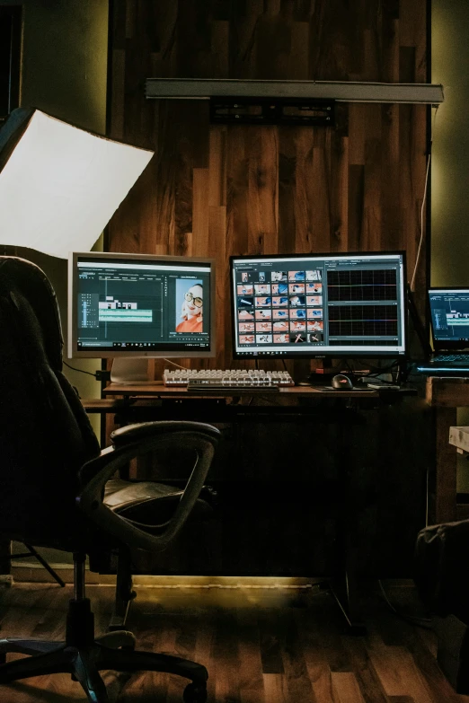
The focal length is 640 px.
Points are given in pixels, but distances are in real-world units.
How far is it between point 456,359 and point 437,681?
1.19m

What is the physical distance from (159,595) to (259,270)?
147 centimetres

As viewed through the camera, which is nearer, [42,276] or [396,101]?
[42,276]

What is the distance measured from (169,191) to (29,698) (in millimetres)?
2120

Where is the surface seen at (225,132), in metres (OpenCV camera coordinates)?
(-0.04, -1.03, 3.02)

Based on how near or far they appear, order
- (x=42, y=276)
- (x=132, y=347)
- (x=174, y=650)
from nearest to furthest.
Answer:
(x=42, y=276)
(x=174, y=650)
(x=132, y=347)

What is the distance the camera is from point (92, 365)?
9.94ft

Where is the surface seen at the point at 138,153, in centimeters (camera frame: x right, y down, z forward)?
(-42, -86, 280)

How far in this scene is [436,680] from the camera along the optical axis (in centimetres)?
206

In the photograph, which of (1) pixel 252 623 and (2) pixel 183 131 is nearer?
(1) pixel 252 623

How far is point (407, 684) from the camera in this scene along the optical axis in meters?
2.03

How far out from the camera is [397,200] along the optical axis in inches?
119

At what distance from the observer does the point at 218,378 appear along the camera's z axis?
2.42 m

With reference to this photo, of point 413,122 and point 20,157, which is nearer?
point 20,157

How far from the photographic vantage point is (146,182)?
3.01 metres

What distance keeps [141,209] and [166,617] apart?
179 cm

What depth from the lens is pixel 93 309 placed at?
2629 mm

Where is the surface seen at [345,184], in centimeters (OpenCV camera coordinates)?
(52, -78, 302)

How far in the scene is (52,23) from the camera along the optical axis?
3.02 m

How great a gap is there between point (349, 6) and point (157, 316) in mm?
1732

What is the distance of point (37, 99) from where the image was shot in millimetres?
3020

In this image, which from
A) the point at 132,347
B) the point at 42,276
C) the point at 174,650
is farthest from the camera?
the point at 132,347

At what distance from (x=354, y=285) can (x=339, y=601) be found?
1300mm
